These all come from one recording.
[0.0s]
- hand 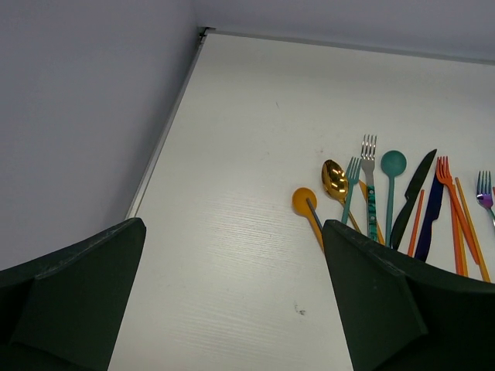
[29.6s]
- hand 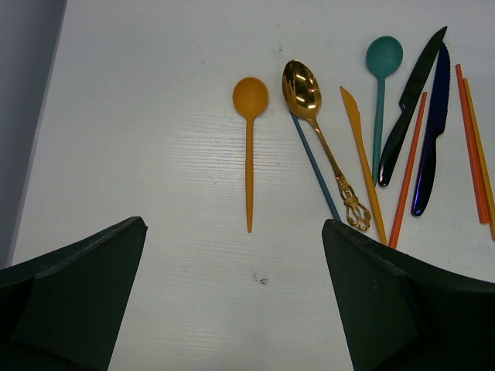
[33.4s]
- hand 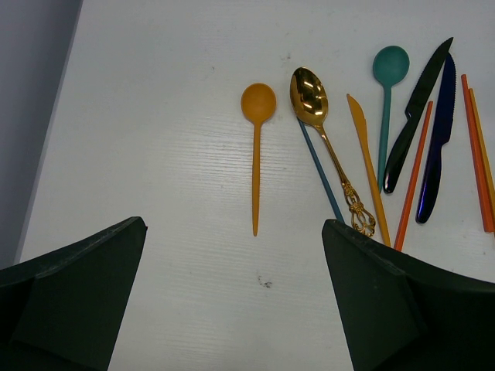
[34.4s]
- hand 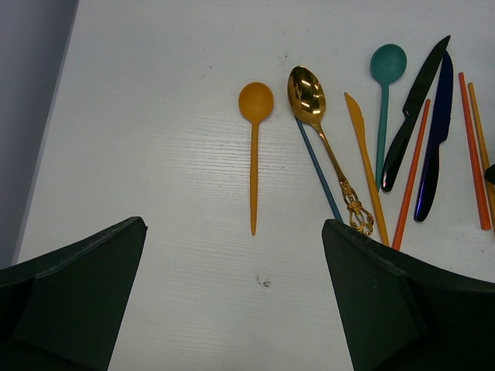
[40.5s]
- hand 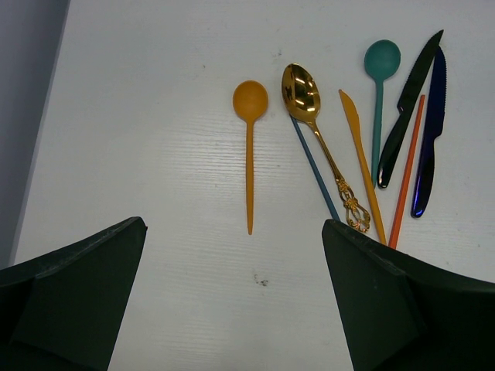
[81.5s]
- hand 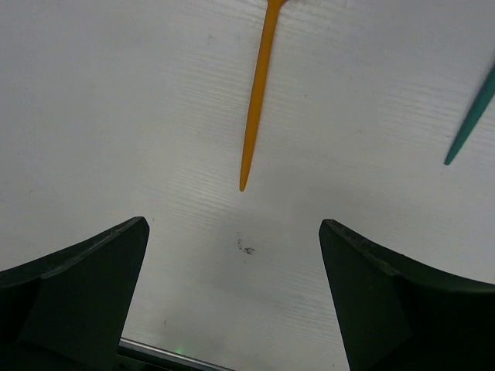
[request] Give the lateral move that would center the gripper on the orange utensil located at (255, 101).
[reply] right: 1.3cm
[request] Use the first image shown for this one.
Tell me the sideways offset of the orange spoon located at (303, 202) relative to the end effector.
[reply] right: 9.9cm
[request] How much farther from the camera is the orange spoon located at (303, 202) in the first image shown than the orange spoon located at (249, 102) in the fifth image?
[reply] 13.9cm
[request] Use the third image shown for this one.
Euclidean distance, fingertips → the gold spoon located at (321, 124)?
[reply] 24.2cm
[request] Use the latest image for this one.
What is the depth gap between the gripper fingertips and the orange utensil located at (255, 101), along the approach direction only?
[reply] 10.1cm
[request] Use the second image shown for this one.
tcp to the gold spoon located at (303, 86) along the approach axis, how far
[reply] 21.8cm
